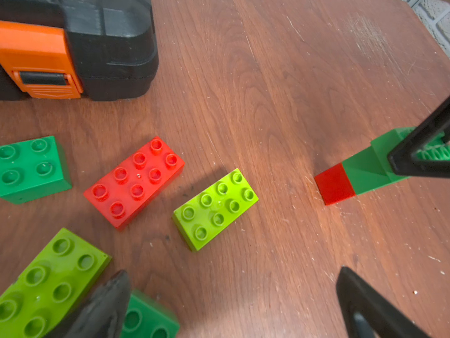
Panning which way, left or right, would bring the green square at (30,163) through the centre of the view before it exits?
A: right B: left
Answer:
B
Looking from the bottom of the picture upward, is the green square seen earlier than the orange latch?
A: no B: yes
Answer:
B
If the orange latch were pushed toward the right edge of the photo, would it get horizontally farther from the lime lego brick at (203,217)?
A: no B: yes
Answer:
A
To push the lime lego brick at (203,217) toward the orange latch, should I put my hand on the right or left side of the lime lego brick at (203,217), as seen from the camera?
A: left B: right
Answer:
B
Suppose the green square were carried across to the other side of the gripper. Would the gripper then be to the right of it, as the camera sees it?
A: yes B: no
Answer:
B
